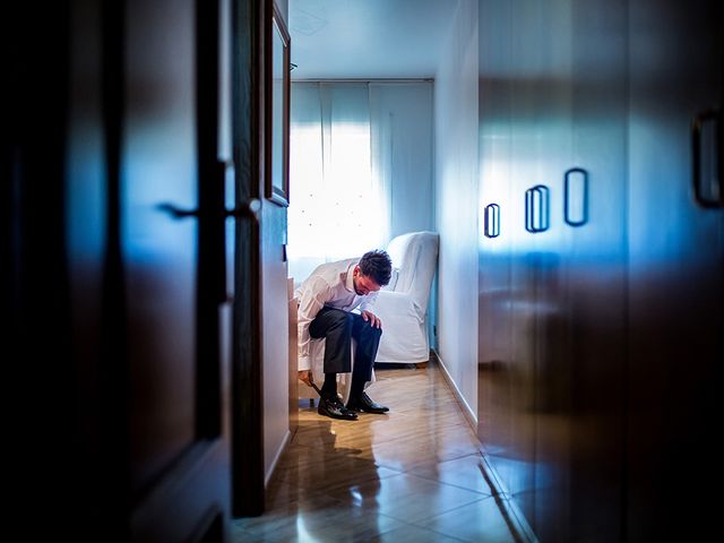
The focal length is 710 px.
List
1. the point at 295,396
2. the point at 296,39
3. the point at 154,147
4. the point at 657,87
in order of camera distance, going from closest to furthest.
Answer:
the point at 154,147 → the point at 657,87 → the point at 295,396 → the point at 296,39

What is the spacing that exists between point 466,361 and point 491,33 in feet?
5.88

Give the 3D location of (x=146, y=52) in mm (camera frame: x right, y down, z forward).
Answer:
(-239, -243, 792)

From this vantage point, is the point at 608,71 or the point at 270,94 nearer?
the point at 608,71

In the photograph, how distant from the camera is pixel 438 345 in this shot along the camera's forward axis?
5.65 meters

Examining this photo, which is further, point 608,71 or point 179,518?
point 608,71

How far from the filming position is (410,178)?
20.6ft

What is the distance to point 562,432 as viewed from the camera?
162 centimetres

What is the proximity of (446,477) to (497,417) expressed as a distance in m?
0.36

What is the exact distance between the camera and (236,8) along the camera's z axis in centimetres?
227

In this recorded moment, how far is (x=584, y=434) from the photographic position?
1454mm

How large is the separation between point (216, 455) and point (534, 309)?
1.12 meters

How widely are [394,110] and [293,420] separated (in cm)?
366

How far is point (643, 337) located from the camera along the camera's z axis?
1142 mm

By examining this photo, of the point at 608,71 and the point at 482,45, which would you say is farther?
the point at 482,45

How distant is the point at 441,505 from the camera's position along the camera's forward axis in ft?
7.80

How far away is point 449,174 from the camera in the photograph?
4.85 m

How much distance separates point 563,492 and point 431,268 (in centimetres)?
387

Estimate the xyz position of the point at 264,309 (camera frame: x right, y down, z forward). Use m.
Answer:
(-0.34, 0.13, 2.49)

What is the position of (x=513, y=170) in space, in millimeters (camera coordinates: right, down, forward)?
(470, -315, 2223)

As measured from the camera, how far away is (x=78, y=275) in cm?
62

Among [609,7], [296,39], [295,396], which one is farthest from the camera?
[296,39]

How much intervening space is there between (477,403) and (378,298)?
82.2 inches
